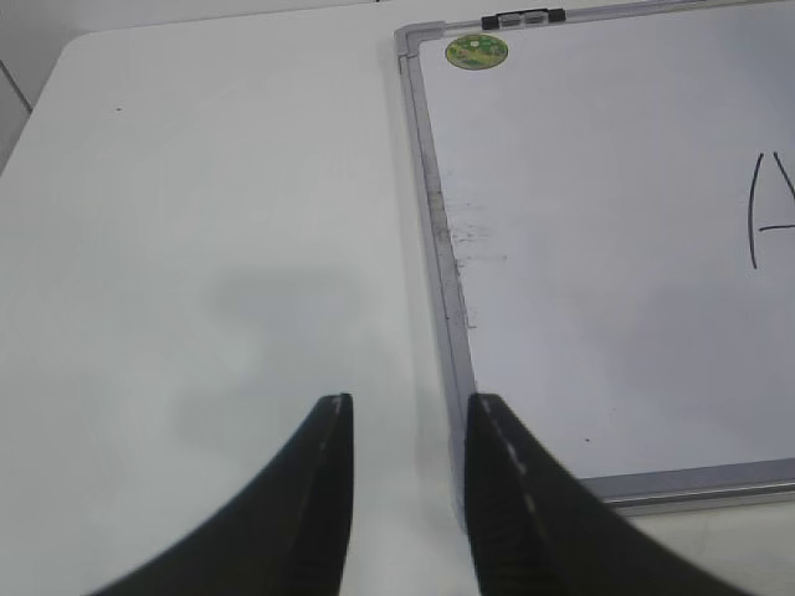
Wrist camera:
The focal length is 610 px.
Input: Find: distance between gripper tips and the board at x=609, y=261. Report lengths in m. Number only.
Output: 0.304
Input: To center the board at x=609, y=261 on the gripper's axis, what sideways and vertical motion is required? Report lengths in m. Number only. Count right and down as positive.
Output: 0.130, 0.055
